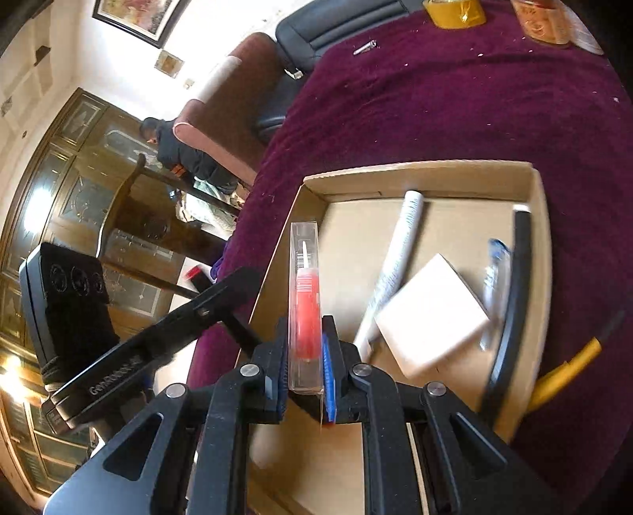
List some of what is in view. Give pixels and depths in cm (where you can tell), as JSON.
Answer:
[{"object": "white tube", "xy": [400, 246], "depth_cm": 16.3}, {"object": "blue-capped pen", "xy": [495, 273], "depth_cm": 11.6}, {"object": "long black strip", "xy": [514, 301]}]

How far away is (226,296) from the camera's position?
4.71 inches

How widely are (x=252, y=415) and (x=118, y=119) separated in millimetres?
3560

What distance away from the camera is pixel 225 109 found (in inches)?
41.50

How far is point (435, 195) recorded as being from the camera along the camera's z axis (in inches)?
6.26

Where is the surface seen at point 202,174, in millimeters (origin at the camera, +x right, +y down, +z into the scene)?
(-597, -504, 1291)

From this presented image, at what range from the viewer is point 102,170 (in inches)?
80.80

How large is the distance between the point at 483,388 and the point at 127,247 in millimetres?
3190

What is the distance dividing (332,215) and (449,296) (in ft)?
0.467

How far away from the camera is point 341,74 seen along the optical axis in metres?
0.332

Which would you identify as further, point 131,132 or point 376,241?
point 131,132

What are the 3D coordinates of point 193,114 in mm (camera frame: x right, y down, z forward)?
(-533, -706, 942)

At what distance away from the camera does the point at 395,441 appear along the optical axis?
0.151 feet

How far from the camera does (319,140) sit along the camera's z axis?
0.292 metres

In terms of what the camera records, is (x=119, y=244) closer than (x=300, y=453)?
No

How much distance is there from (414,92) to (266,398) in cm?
31.0

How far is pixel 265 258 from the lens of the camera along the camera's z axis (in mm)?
279

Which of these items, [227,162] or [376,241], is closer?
[376,241]
